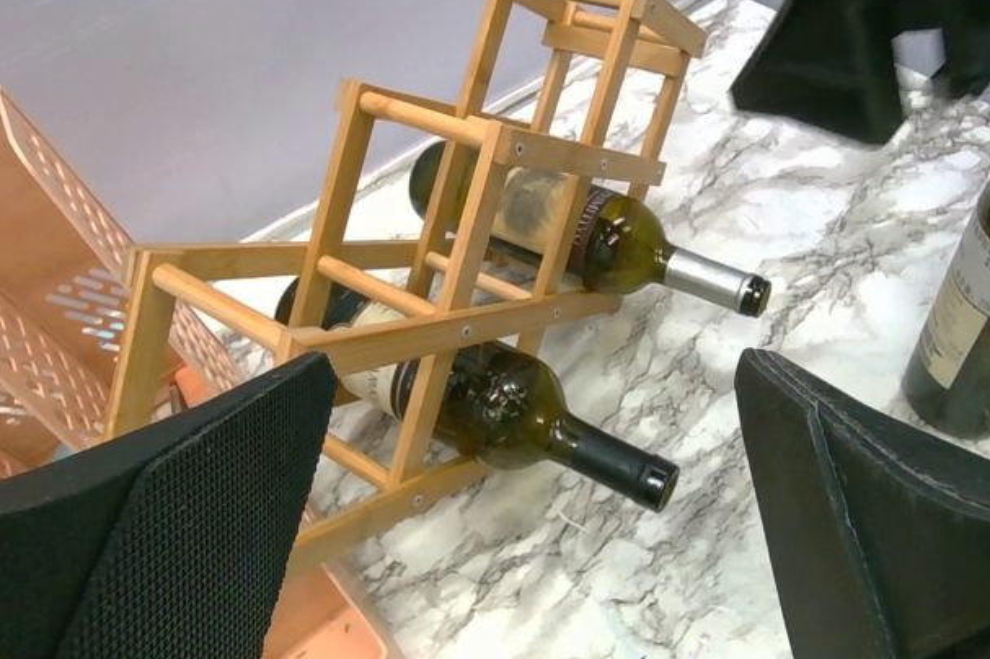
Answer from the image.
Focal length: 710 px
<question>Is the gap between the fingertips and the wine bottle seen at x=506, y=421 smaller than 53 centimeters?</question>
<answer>yes</answer>
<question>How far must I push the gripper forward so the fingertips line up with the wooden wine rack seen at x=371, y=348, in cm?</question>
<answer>10.3</answer>
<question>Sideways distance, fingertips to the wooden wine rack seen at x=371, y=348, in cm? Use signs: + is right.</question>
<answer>-8.2</answer>
